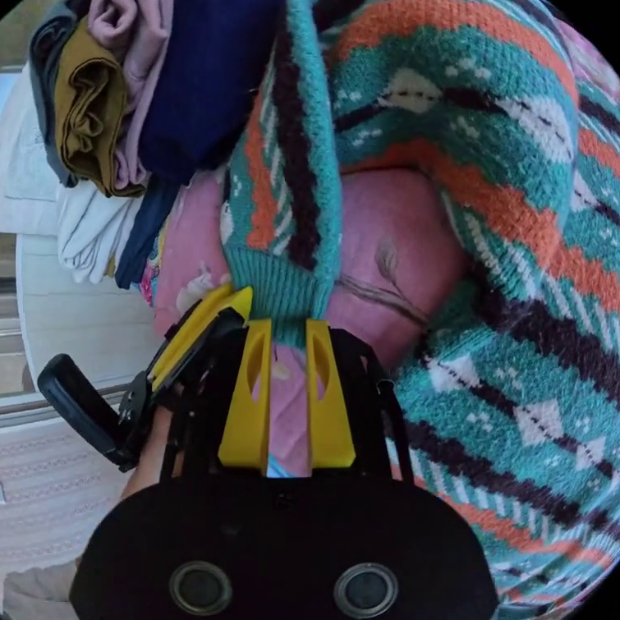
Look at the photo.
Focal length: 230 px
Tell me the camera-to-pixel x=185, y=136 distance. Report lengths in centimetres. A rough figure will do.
~16cm
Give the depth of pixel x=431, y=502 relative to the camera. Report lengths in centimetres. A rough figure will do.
~4cm
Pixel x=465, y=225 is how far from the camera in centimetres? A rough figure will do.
~9cm
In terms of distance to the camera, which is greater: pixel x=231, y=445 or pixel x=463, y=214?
pixel x=463, y=214
